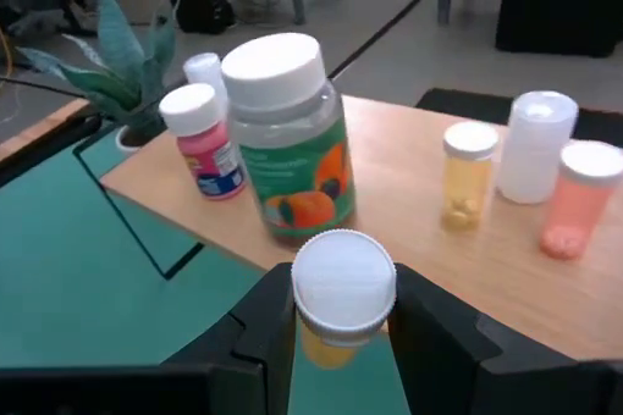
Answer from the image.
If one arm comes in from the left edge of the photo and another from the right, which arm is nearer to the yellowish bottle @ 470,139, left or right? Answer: right
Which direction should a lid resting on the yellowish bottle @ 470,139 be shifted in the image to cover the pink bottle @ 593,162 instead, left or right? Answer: right
